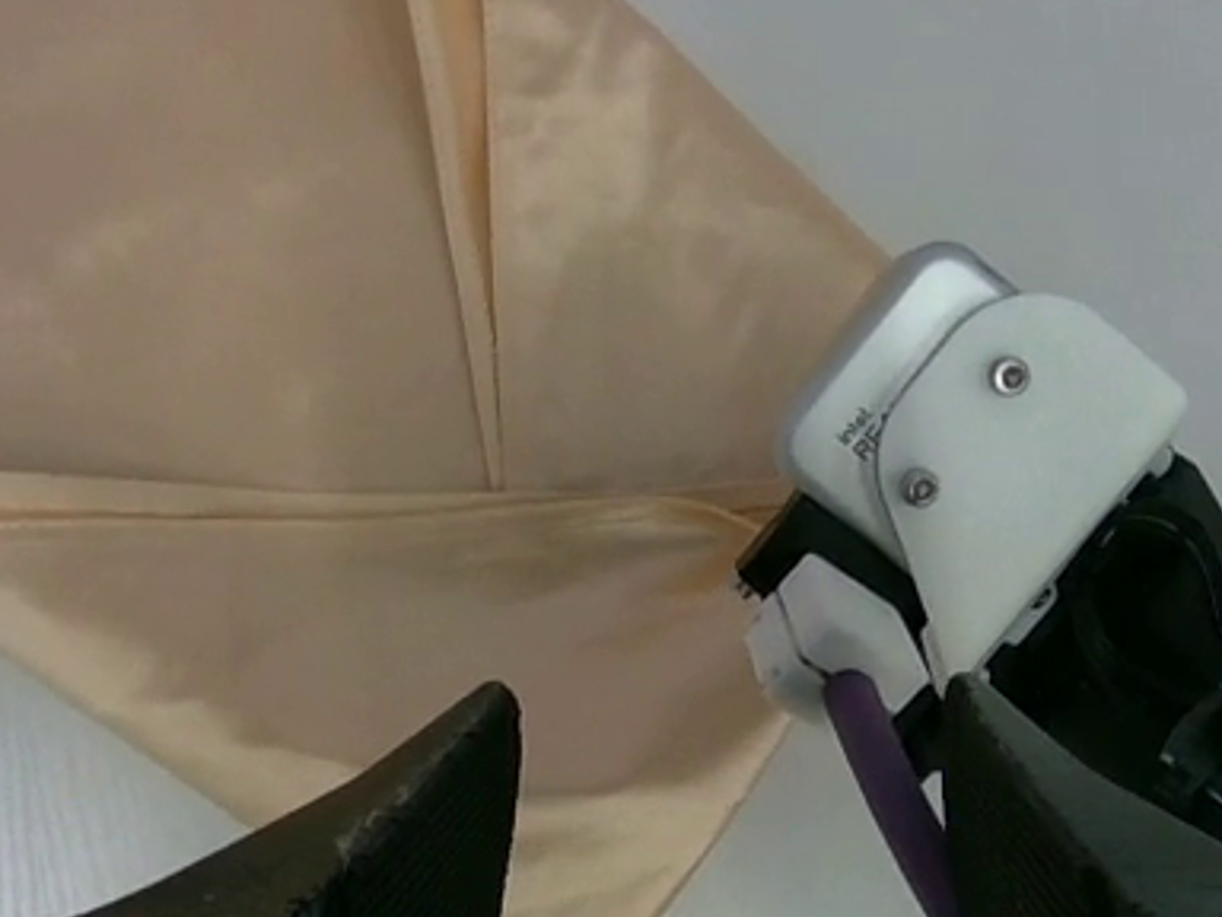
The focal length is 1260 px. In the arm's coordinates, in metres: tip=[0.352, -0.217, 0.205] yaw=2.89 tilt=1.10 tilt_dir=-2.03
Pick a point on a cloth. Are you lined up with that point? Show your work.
Cloth: pixel (307, 323)
Where the gripper would land if lowered vertically: (453, 750)
Offset right in the picture ≈ -0.043 m
Offset up in the picture ≈ 0.110 m
Picture right, in the arm's axes = (cos(yaw), sin(yaw)) = (cos(2.89), sin(2.89)) = (-0.969, 0.249)
Picture up, in the arm's axes = (-sin(yaw), cos(yaw)) = (-0.249, -0.969)
Move = offset right × picture right + offset up × picture up = -0.043 × (-0.969, 0.249) + 0.110 × (-0.249, -0.969) = (0.014, -0.117) m
Target = tip + move = (0.352, -0.217) + (0.014, -0.117) = (0.366, -0.334) m
Distance to move = √(0.014² + (-0.117)²) = 0.118 m
Lined up (within 0.02 m)? 0.118 ≥ 0.02, so no
